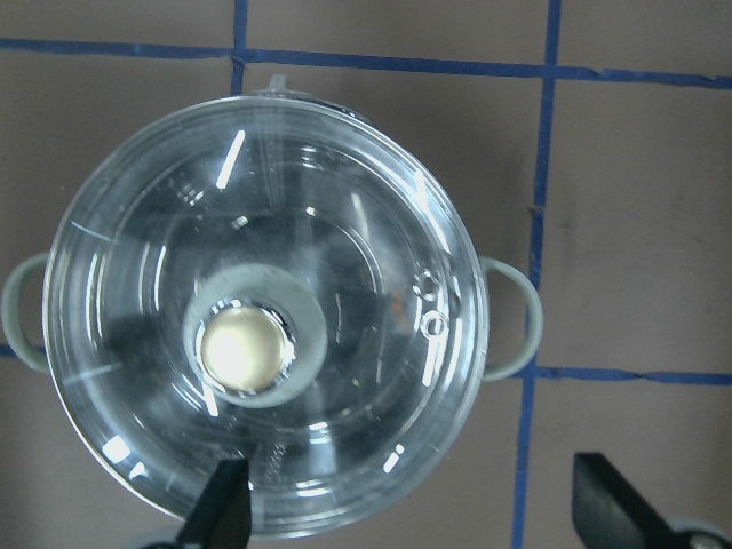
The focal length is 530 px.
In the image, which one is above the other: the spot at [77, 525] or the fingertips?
In the image, the fingertips are above the spot at [77, 525].
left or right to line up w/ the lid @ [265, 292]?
My answer: left.
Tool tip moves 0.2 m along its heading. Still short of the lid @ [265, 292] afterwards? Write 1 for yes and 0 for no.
0
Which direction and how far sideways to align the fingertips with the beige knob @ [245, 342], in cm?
Approximately 6.6 cm to the left.
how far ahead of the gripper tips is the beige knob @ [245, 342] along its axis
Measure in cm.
About 7.5 cm, forward only.
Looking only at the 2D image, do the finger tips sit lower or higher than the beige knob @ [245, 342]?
In the 2D image, the finger tips appear lower than the beige knob @ [245, 342].
